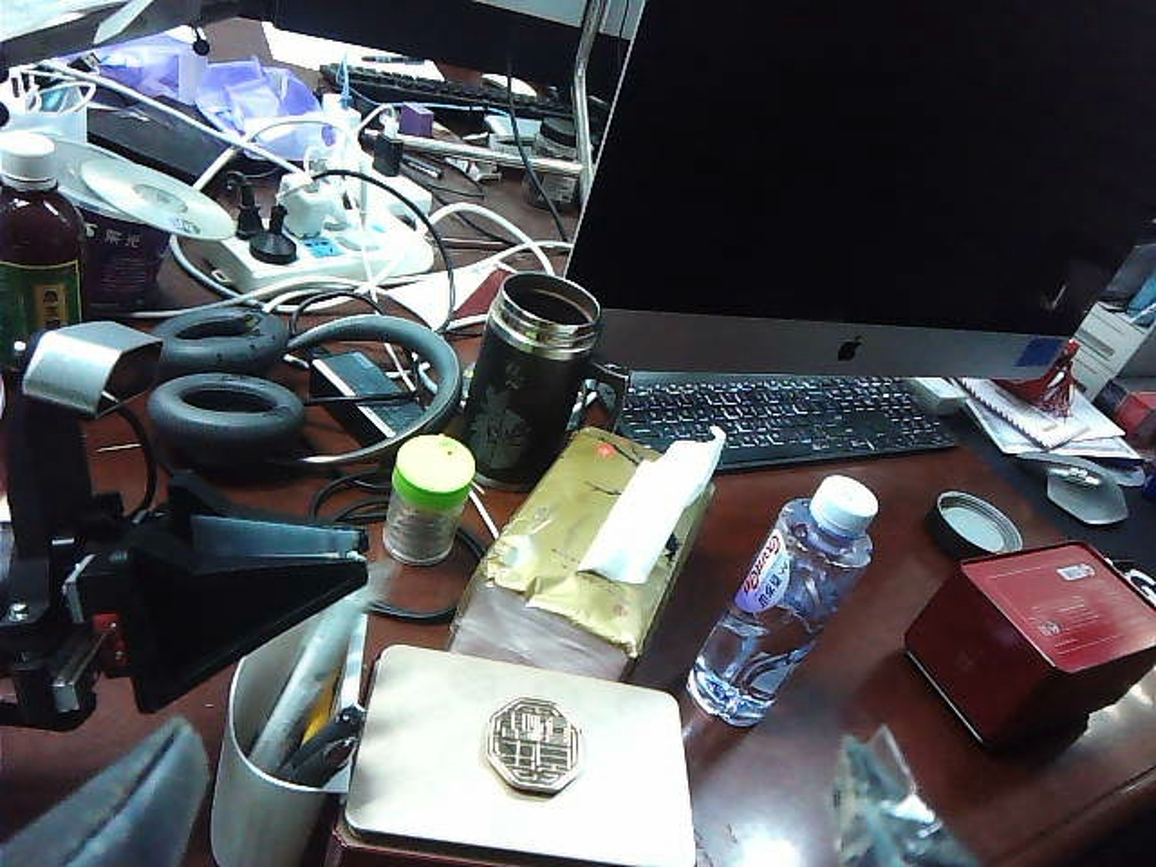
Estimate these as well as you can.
If the camera panned right, would the white ribbed pen holder at (255, 788)'s distance from the centre of the view grow?
yes
After turning the picture upside down, would the steel-and-black tumbler at (531, 369) end up nearer the bottom edge than the tissue pack at (578, 542)?
yes
Splitting the image down the middle and listing items per half, on which half's list, right or left, does the white ribbed pen holder at (255, 788) not appear?
right
If both were equally far from the lens, would the steel-and-black tumbler at (531, 369) block less of the view behind it than the tan emblem lid at (524, 750)?
no
If the picture loses rows of pixels from its top, does the tissue pack at (578, 542) outlast the tan emblem lid at (524, 750)?
no
